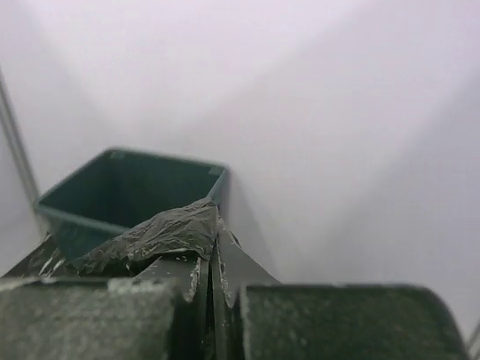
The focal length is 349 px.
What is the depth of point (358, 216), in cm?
70.3
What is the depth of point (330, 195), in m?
0.704
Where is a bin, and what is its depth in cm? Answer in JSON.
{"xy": [131, 188], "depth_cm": 87.6}
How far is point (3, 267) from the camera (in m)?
1.011
